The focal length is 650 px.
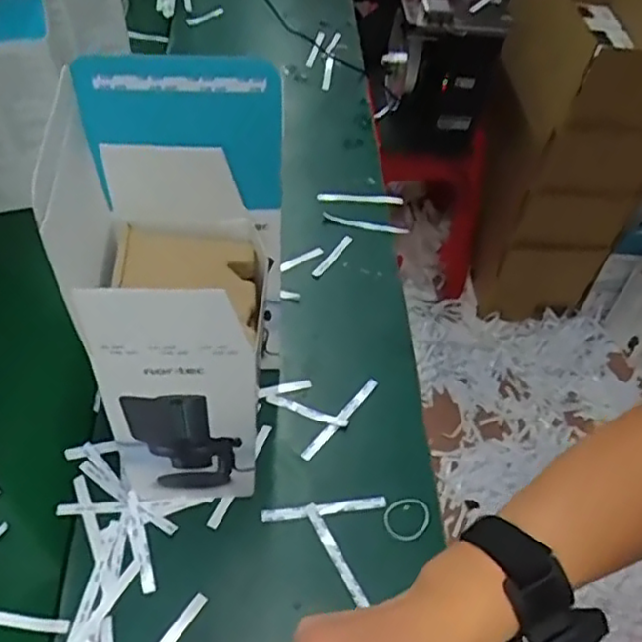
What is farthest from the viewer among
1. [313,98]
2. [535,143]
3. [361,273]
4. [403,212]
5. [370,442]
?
[403,212]

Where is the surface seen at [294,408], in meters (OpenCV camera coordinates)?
(-0.029, 0.094, 0.699)

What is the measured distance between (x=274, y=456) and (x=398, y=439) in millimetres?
132

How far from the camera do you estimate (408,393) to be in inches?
28.36

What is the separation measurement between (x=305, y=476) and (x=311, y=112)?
0.669 meters

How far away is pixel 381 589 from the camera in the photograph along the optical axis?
1.902 feet

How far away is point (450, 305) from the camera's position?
171.1 centimetres

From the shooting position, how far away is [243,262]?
0.551 metres

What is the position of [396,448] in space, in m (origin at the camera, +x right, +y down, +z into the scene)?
(0.079, 0.132, 0.678)

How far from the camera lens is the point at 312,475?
2.143 feet

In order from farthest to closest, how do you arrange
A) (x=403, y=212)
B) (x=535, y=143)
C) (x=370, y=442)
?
(x=403, y=212) > (x=535, y=143) > (x=370, y=442)

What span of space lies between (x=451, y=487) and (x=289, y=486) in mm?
862

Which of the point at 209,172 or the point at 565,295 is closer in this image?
the point at 209,172

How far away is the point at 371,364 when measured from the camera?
0.737 m

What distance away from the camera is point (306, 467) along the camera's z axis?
0.658 m

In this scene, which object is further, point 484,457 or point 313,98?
point 484,457

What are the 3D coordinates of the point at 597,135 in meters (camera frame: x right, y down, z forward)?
(0.515, -0.346, 1.215)

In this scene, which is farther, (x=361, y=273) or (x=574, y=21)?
(x=574, y=21)

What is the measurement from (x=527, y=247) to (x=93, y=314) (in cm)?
129.9

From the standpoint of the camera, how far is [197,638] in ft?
1.807

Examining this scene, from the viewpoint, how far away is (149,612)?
1.832ft

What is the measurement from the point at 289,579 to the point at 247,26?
94.4 centimetres

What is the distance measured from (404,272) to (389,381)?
46.59 inches
